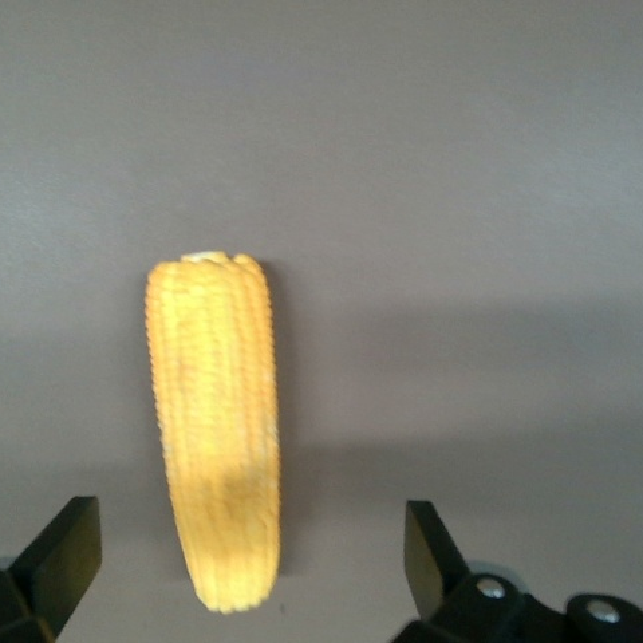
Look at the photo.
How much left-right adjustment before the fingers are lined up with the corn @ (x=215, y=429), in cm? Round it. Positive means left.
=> +2
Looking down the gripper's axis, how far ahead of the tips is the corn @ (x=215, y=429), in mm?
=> 43
